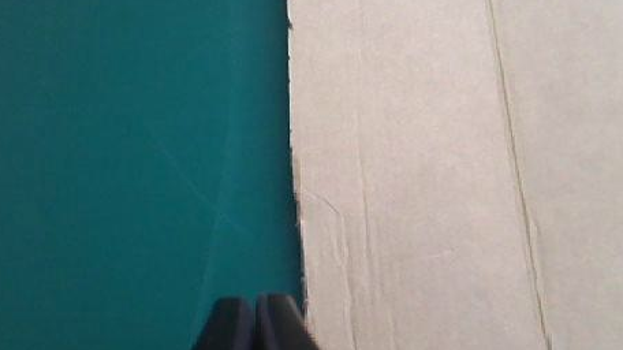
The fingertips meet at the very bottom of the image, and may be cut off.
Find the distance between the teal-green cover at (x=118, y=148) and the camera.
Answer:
approx. 13.9in
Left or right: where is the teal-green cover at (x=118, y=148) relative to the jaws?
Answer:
left
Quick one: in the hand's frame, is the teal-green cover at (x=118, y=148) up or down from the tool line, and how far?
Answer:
down by 1.7in
